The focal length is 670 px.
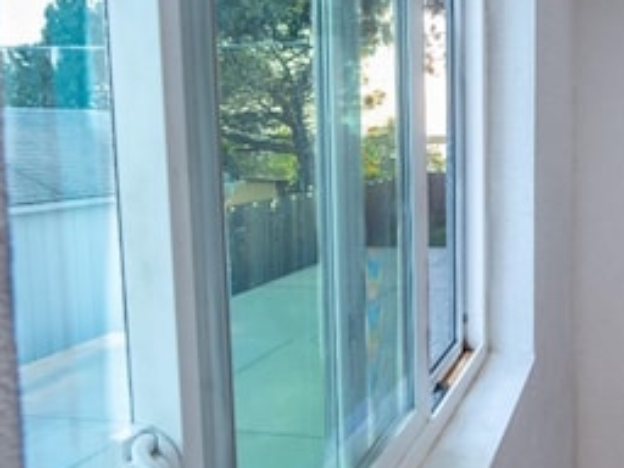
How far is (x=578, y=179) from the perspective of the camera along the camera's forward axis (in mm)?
1744

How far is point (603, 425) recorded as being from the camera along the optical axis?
1807mm

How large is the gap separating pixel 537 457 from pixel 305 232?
82 cm

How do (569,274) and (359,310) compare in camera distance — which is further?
(569,274)

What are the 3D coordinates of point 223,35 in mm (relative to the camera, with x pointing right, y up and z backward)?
(-60, 146, -510)

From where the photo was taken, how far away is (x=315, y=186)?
2.16 ft

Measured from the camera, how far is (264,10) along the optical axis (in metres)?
0.56

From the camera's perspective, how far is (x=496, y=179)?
1.19 meters

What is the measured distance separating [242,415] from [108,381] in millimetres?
142

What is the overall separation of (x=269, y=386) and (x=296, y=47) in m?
0.30

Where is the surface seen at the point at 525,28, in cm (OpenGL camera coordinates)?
(37, 37, -112)

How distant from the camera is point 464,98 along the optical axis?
3.85 feet

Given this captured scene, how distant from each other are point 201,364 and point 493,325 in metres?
0.86

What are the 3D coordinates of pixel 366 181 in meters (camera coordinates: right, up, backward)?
(0.07, 0.06, -0.78)

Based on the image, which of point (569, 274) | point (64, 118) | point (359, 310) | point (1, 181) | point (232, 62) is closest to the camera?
point (1, 181)

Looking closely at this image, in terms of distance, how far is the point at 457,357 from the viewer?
1.19 meters

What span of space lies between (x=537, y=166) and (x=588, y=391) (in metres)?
0.93

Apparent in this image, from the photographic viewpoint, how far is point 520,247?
119 centimetres

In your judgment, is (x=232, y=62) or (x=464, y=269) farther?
(x=464, y=269)

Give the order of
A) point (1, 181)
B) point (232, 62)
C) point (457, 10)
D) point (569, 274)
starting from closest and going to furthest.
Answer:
point (1, 181), point (232, 62), point (457, 10), point (569, 274)

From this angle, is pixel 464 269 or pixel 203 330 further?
pixel 464 269

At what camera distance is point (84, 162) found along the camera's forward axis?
0.43 m

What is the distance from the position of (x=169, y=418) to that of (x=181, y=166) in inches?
6.2
